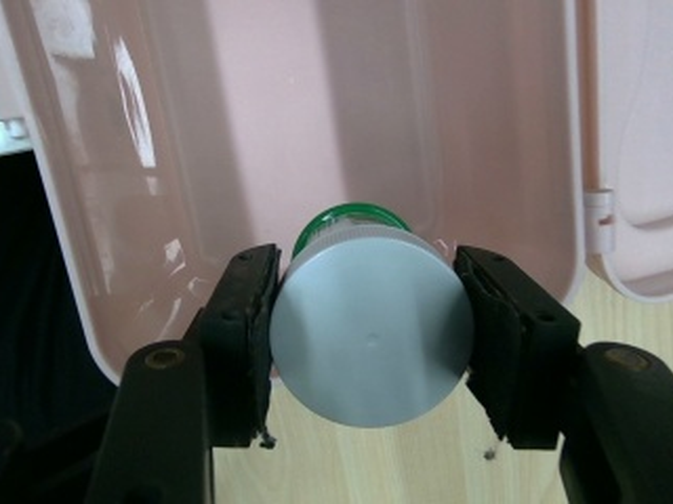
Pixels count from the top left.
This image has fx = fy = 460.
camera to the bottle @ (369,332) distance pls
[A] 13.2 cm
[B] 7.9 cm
B

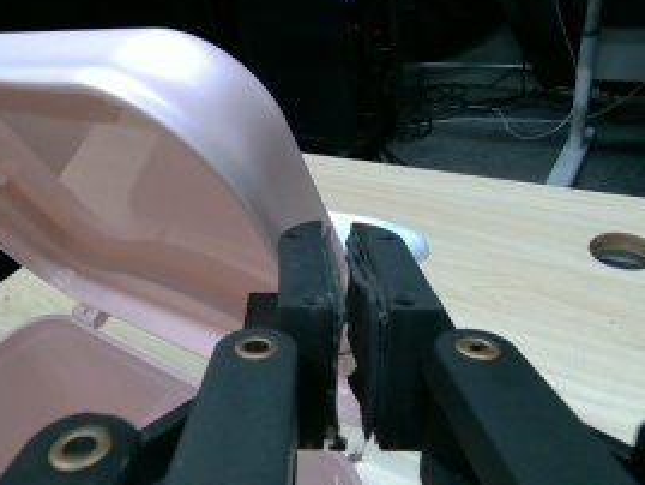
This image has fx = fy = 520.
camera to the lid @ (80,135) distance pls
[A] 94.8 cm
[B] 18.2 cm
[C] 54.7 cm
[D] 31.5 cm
B

